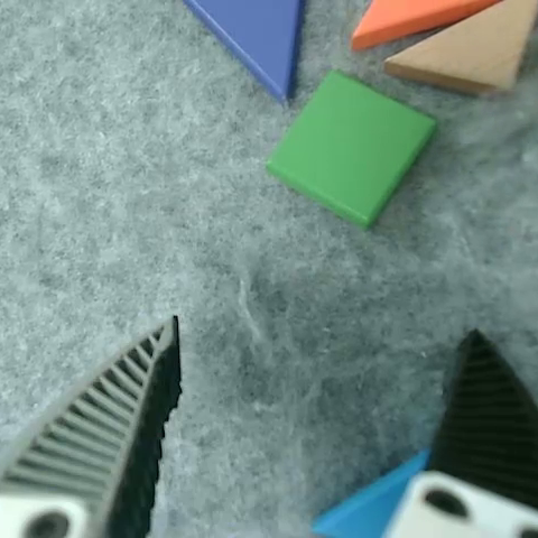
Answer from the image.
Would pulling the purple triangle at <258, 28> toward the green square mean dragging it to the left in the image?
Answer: no
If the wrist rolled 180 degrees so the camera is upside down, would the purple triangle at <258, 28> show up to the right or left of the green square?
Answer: right
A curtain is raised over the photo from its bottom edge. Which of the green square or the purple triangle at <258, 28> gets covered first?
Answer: the green square
